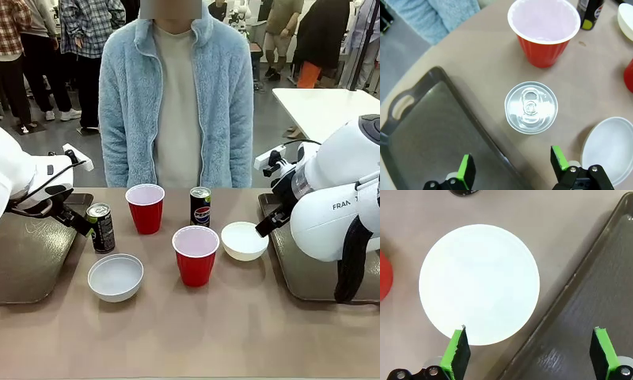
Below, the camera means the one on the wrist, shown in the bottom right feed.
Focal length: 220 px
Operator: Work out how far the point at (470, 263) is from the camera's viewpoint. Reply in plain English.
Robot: The point at (470, 263) appears at a camera distance of 20.7cm.
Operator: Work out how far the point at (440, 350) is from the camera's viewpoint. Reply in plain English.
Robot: The point at (440, 350) appears at a camera distance of 24.4cm.
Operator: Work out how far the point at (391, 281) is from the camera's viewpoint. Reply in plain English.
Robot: The point at (391, 281) appears at a camera distance of 24.2cm.
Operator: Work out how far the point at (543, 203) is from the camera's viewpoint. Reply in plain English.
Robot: The point at (543, 203) appears at a camera distance of 26.5cm.
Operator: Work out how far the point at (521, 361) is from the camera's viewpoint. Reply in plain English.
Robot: The point at (521, 361) appears at a camera distance of 23.9cm.
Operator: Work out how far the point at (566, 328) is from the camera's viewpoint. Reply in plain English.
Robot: The point at (566, 328) appears at a camera distance of 24.7cm.
